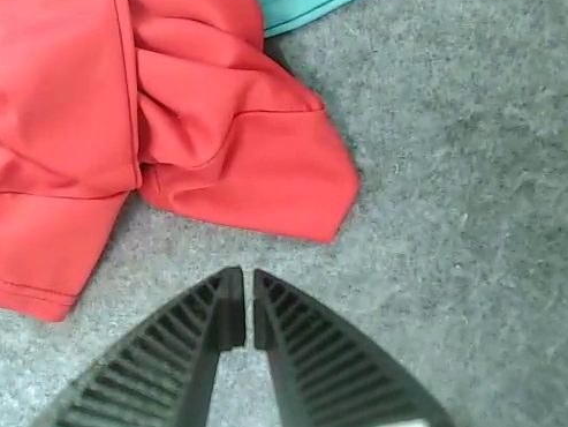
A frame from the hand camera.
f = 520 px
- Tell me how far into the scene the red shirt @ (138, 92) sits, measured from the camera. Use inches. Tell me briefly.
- Depth: 8.4 in.
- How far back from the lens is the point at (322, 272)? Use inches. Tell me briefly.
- 10.6 in or so.
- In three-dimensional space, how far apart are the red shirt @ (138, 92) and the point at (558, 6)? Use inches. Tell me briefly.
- 8.1 in
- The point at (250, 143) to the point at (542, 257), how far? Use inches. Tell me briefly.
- Around 6.1 in.
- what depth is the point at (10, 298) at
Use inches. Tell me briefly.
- Close to 9.6 in.
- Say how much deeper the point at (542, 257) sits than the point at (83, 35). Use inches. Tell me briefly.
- Close to 2.6 in.
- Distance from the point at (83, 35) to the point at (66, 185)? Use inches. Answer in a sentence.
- I'd say 2.5 in.
